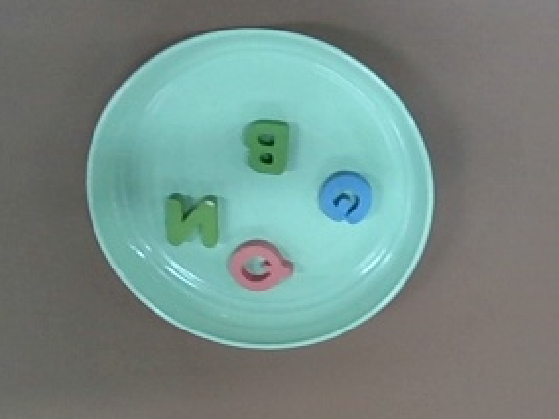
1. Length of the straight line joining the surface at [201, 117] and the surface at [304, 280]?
119 mm
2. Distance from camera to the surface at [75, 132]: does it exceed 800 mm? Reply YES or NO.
NO
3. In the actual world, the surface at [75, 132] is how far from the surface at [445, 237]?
230 mm
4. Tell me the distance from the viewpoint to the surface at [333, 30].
429 mm
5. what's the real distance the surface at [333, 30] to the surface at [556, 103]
137 mm
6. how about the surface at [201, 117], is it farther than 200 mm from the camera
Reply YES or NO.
YES
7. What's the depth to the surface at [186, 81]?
446 mm
